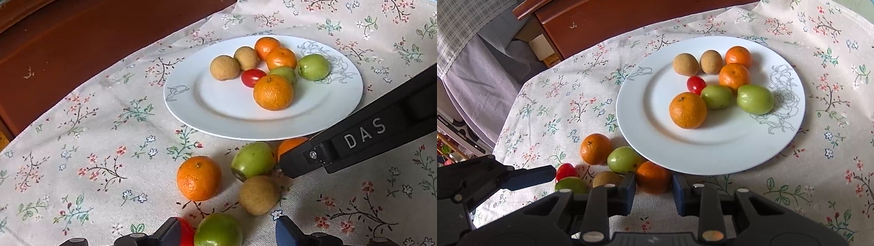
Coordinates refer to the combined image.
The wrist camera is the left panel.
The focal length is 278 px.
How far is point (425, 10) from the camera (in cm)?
24.9
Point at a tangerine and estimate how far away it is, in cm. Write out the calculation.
Location: (198, 178)
Edges: (199, 155), (199, 201)
Apparent size = 201 - 155 = 46 px
Physical size ≈ 3.2 cm
Distance = focal length · physical size / apparent size = 278 · 3.2 / 46 = 19.3 cm
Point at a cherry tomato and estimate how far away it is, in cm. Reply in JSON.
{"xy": [187, 243], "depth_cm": 16.6}
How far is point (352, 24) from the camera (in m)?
0.346
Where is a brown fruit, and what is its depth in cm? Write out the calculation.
Location: (259, 195)
Edges: (245, 210), (273, 179)
Apparent size = √((273 - 245)² + (210 - 179)²) = 42 px
Physical size ≈ 2.8 cm
Distance = focal length · physical size / apparent size = 278 · 2.8 / 42 = 18.5 cm
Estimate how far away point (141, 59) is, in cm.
35.5
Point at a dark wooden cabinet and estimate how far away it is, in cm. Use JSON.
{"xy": [100, 22], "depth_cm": 30.1}
